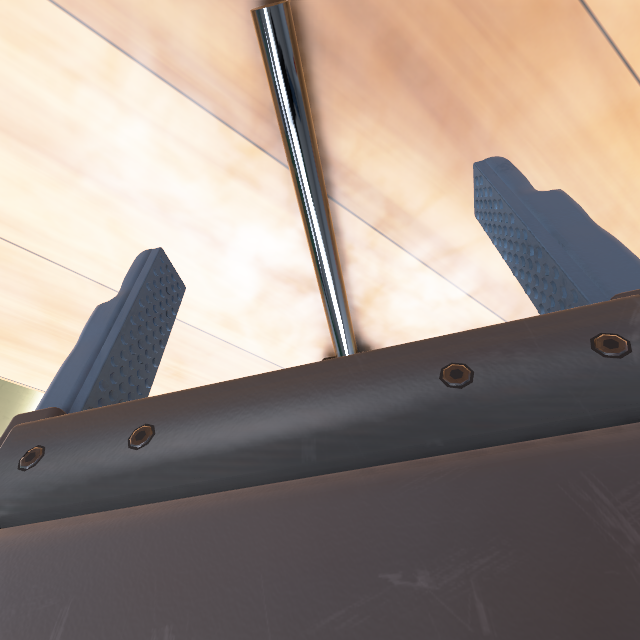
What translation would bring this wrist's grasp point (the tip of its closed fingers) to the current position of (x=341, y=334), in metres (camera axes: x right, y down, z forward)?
(0.016, 0.042, 0.122)

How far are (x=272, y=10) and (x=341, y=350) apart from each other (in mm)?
189

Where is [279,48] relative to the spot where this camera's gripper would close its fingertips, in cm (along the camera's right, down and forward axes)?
(-1.5, -7.7, 1.7)

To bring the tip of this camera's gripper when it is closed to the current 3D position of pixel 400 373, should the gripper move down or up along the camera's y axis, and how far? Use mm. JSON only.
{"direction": "down", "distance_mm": 40}

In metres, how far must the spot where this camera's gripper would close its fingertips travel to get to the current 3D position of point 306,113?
0.070

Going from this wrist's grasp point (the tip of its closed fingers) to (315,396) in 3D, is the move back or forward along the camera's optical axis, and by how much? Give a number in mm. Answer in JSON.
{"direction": "back", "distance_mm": 86}

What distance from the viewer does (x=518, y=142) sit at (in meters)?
0.209

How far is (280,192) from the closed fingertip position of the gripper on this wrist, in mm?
85

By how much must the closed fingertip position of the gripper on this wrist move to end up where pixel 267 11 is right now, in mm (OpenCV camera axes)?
(-19, -86, 9)

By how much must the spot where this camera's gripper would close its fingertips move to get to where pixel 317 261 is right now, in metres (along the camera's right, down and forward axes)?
(0.000, -0.001, 0.086)

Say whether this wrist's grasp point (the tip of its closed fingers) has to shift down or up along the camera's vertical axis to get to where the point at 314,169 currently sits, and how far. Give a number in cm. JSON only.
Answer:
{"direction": "up", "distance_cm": 4.1}

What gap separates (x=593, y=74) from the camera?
0.624ft

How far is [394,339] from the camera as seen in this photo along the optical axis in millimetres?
299

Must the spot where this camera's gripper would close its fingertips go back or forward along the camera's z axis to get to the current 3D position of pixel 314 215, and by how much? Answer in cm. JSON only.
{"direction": "forward", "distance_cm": 6.6}

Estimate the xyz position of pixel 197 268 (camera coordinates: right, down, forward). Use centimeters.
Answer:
(-7.5, -3.2, 25.4)

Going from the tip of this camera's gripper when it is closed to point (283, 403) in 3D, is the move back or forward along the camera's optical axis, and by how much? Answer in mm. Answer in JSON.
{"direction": "back", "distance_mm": 85}

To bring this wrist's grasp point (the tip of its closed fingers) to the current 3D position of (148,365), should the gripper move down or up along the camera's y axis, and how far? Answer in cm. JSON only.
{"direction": "down", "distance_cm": 4.6}

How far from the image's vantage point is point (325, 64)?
7.25 inches
